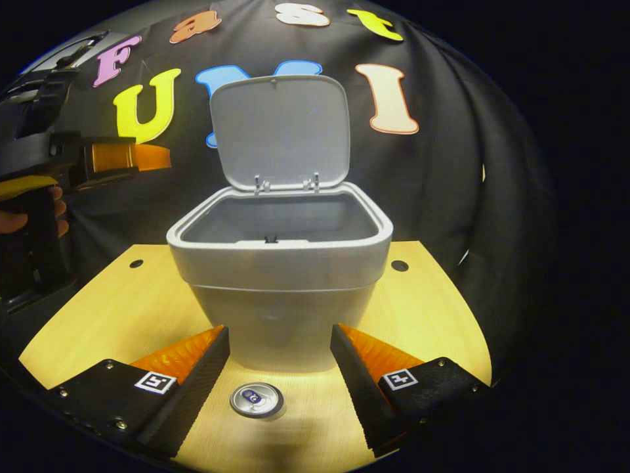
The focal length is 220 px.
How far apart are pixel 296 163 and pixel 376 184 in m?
0.388

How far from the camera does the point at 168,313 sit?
345 millimetres

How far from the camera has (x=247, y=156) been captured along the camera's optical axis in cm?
26.6

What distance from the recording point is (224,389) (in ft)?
0.718

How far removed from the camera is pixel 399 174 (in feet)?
1.938

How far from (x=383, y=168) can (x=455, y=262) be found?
556 mm

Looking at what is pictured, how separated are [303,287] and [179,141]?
57.4cm

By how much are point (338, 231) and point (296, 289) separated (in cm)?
19.6

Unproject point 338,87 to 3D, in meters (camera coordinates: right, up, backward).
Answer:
(0.042, 0.223, -0.211)

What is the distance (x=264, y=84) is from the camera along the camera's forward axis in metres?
0.201

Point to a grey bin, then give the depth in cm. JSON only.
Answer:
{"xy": [283, 276], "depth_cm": 14.0}

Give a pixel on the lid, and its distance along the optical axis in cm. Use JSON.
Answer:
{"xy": [280, 132], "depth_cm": 25.0}

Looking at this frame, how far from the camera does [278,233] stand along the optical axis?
0.335m

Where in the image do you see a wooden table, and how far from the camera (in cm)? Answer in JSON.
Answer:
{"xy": [128, 309], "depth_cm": 31.7}

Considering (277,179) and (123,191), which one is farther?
(123,191)

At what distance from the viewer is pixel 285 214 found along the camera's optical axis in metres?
0.315

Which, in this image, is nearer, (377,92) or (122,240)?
(377,92)

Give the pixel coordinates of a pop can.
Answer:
(256, 400)

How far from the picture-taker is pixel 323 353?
0.222 m

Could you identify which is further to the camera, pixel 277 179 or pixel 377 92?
pixel 377 92

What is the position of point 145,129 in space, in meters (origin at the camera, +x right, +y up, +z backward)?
(-0.477, 0.371, -0.389)
